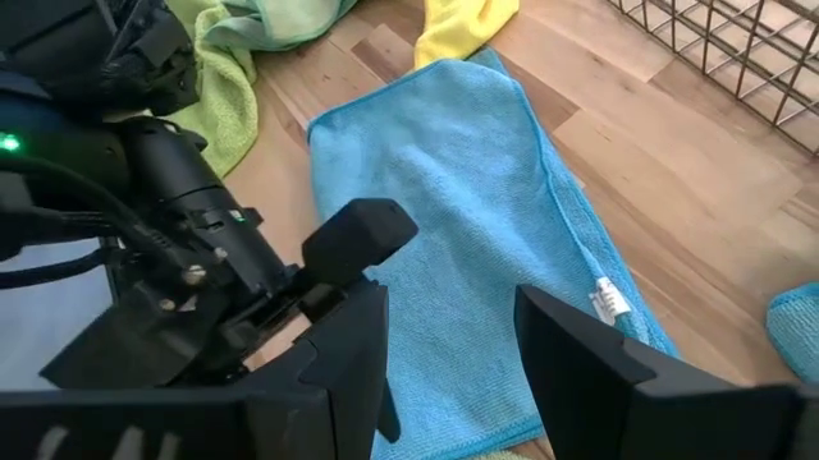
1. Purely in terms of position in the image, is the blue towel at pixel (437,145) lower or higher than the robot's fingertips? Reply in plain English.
The blue towel at pixel (437,145) is higher in the image.
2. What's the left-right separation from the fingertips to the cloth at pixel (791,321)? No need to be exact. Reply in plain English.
The left/right gap between the gripper fingers and the cloth at pixel (791,321) measures 183 millimeters right.
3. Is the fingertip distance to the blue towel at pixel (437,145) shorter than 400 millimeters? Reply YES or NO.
YES
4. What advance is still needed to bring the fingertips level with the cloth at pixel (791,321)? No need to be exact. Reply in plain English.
The forward offset of the cloth at pixel (791,321) from the gripper's fingertips along the tool axis is 88 millimeters.
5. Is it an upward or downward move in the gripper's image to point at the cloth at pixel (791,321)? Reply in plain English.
For pointing at the cloth at pixel (791,321), the required shift in the wrist image is down.
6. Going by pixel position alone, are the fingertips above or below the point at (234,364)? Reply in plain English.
In the picture, the fingertips are above the point at (234,364).
